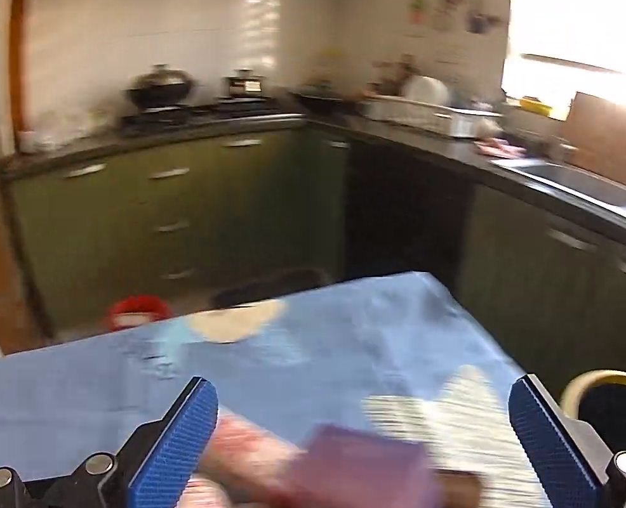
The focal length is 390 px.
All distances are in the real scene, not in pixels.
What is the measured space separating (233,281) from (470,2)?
1.670m

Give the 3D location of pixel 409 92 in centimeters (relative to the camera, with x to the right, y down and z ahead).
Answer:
(40.2, -71.3, 156.8)

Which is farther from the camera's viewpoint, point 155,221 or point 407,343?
point 155,221

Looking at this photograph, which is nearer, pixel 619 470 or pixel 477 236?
pixel 619 470

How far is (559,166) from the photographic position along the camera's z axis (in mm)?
1095

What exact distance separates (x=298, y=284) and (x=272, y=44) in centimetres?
130.4

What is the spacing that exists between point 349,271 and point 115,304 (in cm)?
101.7

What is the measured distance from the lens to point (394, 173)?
4.141ft

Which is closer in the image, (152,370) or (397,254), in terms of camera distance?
(152,370)

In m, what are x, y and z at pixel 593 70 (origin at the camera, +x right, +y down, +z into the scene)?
(0.999, -0.708, 1.046)

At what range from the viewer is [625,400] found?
1.371 ft

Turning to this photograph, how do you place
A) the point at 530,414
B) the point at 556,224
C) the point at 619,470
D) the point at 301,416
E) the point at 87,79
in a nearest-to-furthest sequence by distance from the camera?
the point at 619,470 → the point at 530,414 → the point at 301,416 → the point at 556,224 → the point at 87,79

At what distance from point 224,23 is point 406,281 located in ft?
6.003

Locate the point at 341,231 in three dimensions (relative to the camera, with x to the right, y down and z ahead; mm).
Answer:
(120, -96, 1630)

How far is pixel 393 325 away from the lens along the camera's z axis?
1.543 feet

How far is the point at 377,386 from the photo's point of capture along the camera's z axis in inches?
15.30

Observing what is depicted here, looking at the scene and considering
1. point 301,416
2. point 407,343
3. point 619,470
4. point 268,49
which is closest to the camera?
point 619,470

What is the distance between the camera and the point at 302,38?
1980 millimetres

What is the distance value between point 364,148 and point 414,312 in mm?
990

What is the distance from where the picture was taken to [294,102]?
1.838m

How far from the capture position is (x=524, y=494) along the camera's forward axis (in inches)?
10.01

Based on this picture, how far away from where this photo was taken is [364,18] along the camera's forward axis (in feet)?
6.094

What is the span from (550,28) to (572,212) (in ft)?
3.126
